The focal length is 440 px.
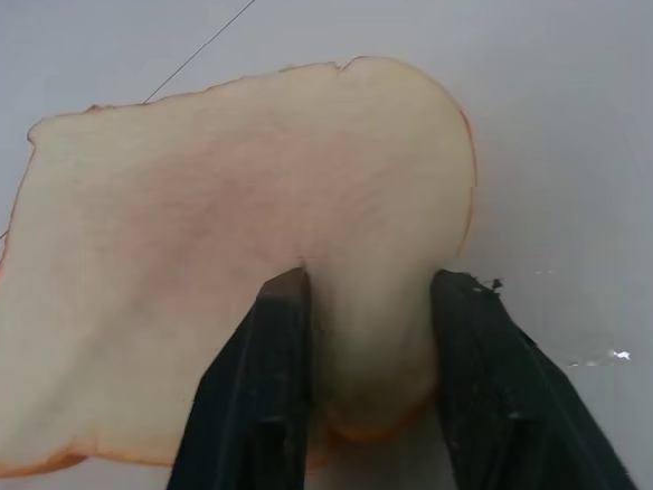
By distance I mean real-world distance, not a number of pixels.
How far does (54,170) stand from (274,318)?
0.353ft

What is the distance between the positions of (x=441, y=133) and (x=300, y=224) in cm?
4.2

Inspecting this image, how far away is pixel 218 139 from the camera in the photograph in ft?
0.421

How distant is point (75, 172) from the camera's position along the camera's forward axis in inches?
5.38

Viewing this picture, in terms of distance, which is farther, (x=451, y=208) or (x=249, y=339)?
(x=451, y=208)

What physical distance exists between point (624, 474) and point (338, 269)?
61 millimetres

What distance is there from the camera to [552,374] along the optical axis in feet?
0.217

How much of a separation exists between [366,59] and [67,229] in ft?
0.325

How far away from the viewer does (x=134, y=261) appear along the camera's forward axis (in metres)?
0.115

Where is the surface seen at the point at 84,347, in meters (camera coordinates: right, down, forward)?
(-0.059, 0.025, 0.107)

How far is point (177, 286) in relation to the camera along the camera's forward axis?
0.360 ft

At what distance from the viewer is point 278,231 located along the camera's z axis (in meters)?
0.110

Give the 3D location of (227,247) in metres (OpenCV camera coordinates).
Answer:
(-0.025, 0.001, 0.112)

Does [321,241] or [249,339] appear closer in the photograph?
[249,339]

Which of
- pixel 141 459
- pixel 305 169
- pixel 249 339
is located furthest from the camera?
pixel 305 169

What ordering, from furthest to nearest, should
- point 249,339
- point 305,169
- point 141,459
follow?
point 305,169, point 141,459, point 249,339

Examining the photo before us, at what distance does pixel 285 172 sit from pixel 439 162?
3.9 cm

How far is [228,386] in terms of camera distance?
65 millimetres

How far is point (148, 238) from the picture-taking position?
0.387ft

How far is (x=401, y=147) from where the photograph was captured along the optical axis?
108mm

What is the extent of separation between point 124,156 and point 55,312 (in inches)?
1.99

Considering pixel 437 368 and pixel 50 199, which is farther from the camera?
pixel 50 199

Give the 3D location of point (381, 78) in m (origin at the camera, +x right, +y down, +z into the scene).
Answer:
(0.015, -0.045, 0.119)
